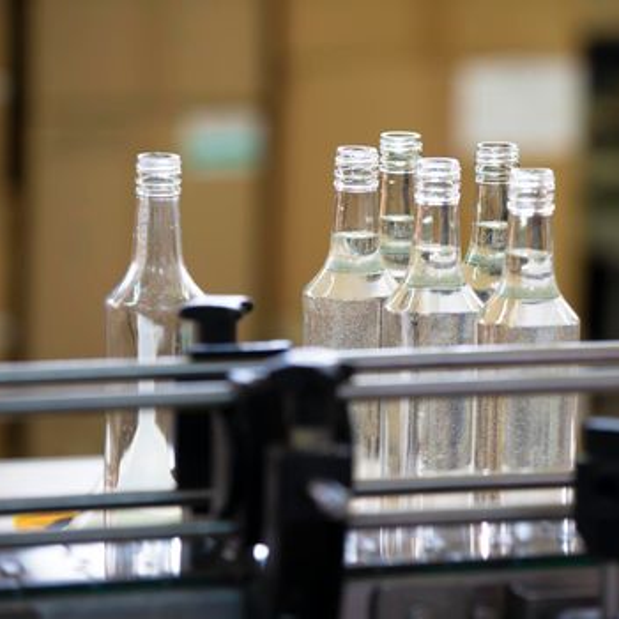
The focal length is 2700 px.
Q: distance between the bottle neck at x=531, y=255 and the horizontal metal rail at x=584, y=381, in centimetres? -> 29
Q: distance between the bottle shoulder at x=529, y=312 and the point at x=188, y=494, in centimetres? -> 39
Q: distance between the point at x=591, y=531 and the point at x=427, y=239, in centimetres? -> 39
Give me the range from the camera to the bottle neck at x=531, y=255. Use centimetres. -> 211
